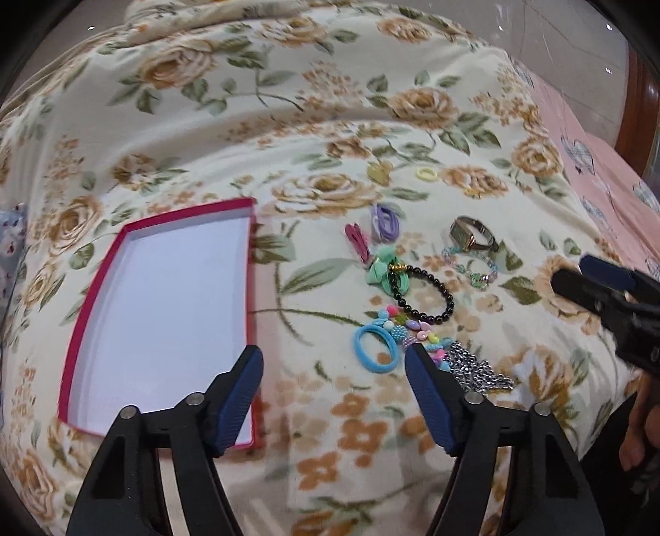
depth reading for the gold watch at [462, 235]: 26.7 cm.
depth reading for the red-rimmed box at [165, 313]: 21.7 cm.
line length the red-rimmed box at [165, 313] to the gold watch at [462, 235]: 33.7 cm.
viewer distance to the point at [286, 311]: 22.4 cm.
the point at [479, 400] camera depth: 7.0 cm.
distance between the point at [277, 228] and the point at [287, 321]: 13.3 cm.
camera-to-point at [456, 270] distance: 24.9 cm.
